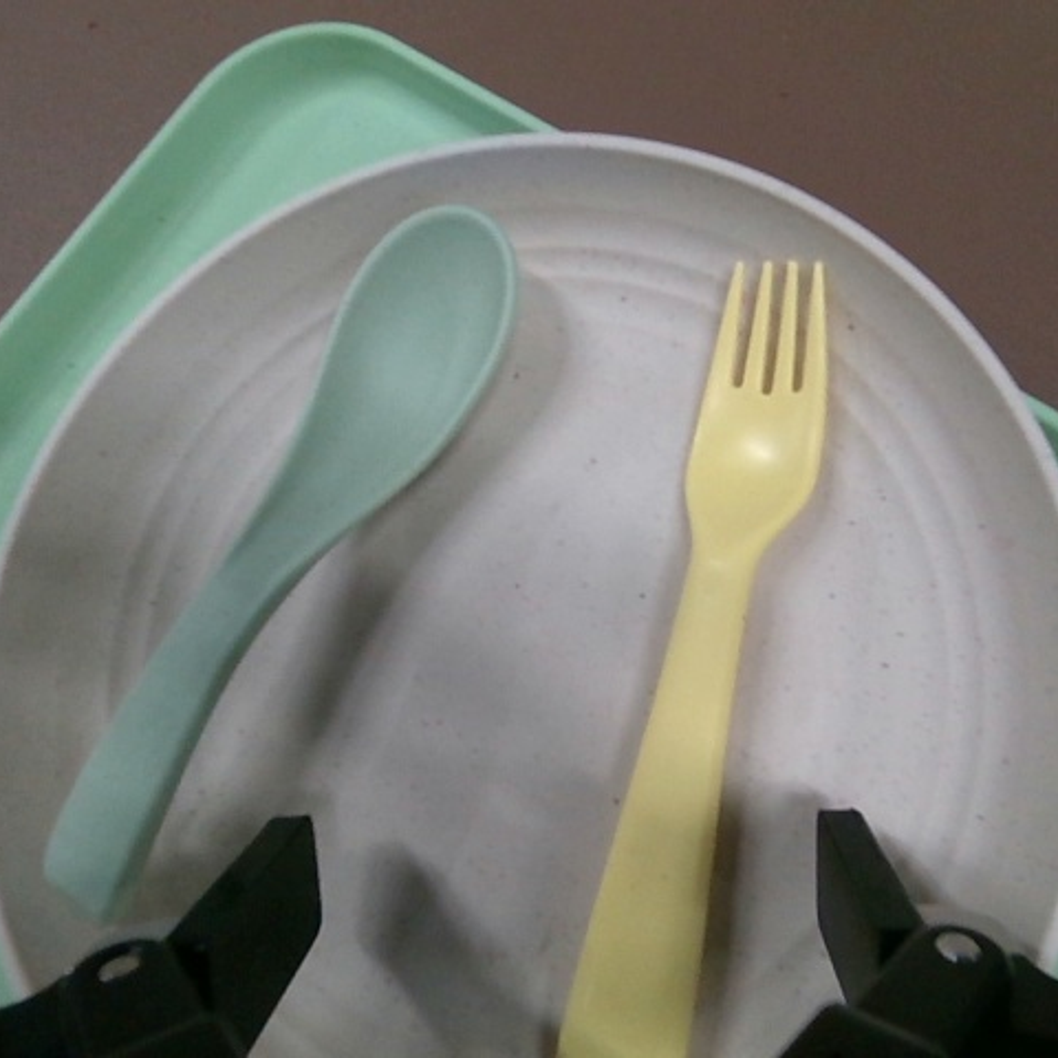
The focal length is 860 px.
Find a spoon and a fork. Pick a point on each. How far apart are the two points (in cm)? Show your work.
Spoon: pixel (424, 320), depth ≈ 17.3 cm
Fork: pixel (757, 450), depth ≈ 16.2 cm
Difference in the image plane ≈ 7.1 cm
Depth difference = 17.3 - 16.2 = 1.1 cm
Distance = sqrt(difference in the image plane^2 + depth difference^2) = sqrt(7.1^2 + 1.1^2) = 7.2 cm
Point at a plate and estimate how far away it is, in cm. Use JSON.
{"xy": [441, 695], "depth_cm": 16.7}
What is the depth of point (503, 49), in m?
0.21
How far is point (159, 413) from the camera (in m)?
0.17
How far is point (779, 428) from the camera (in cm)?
16.2
